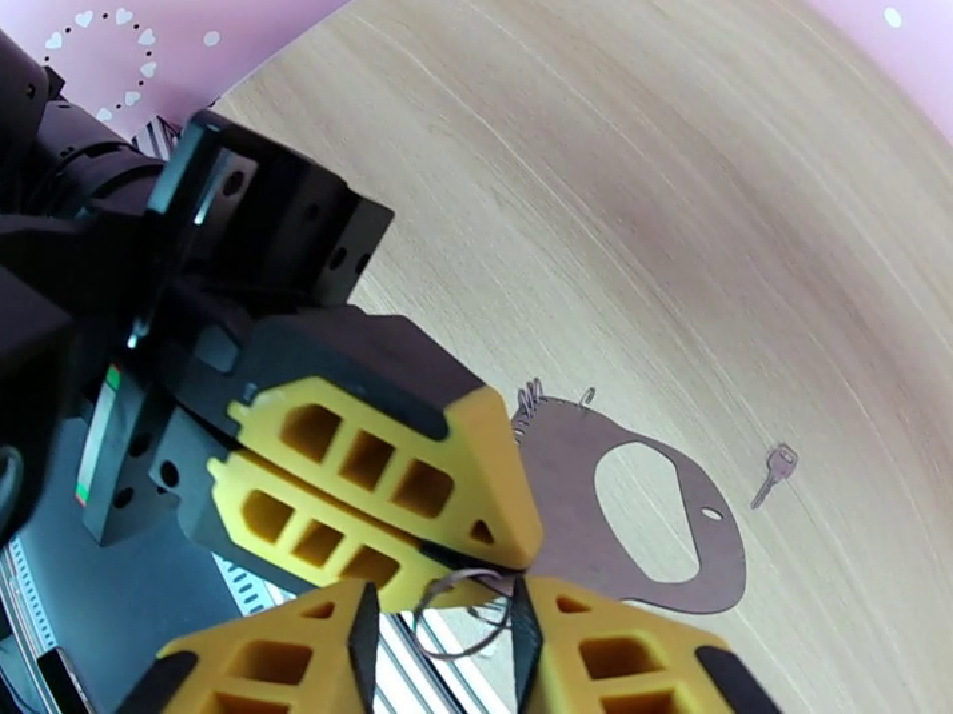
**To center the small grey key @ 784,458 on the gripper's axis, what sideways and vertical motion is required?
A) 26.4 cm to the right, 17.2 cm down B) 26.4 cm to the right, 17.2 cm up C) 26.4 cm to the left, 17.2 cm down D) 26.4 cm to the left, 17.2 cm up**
A

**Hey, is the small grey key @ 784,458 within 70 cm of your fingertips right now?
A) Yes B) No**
A

